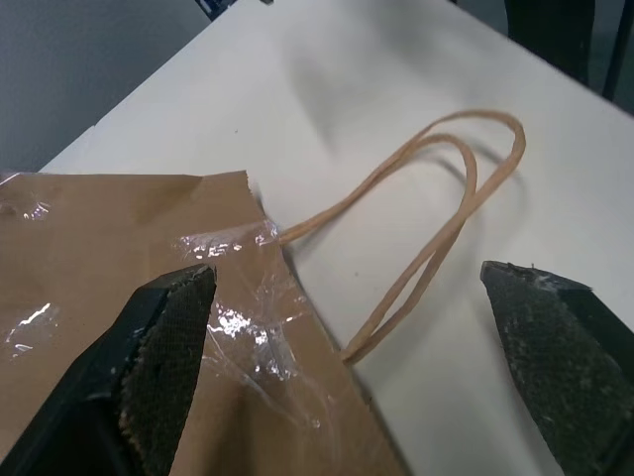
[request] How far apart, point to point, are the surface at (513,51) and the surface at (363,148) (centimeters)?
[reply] 7.9 centimetres.
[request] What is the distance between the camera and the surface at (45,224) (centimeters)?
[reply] 16.2 centimetres.
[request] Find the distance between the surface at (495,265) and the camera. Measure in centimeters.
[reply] 9.9 centimetres.
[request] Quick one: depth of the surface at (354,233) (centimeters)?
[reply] 15.9 centimetres.
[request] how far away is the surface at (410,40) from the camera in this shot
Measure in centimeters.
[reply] 22.0 centimetres.
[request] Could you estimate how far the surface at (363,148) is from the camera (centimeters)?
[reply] 18.7 centimetres.
